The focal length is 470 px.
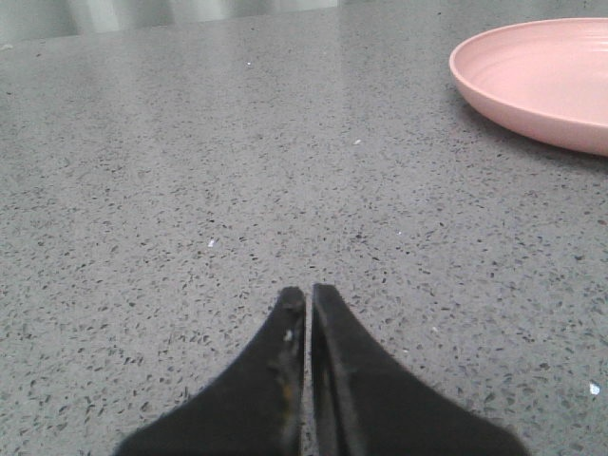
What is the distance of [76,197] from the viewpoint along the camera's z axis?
10.78 inches

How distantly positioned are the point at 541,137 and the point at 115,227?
22.9cm

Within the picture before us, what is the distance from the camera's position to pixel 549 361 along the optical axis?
155 millimetres

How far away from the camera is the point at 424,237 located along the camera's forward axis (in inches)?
8.39

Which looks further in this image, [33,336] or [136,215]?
[136,215]

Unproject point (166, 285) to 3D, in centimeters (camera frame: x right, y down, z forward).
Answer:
(-6.0, 3.3, 20.4)

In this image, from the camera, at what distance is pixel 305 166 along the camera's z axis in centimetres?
27.7

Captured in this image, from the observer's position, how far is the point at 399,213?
0.230 meters

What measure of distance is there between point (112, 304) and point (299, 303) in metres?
0.125

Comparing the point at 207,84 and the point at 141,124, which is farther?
the point at 207,84

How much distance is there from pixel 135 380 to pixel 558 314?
0.500 feet

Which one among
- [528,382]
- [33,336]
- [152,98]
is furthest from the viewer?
[152,98]

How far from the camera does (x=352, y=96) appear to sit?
0.358 meters

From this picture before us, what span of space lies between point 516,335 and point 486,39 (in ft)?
0.845

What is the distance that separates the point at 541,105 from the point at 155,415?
279 millimetres

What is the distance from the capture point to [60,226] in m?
0.249

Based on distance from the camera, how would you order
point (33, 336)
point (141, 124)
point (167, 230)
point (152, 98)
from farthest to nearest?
point (152, 98)
point (141, 124)
point (167, 230)
point (33, 336)

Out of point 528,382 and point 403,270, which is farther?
point 403,270

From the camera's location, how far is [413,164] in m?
0.266

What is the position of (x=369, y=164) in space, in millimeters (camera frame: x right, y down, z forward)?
(37, -26, 271)

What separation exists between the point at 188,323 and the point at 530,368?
123 mm

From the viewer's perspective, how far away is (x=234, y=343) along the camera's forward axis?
0.174 m

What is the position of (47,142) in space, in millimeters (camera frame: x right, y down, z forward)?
(-186, -49, 343)
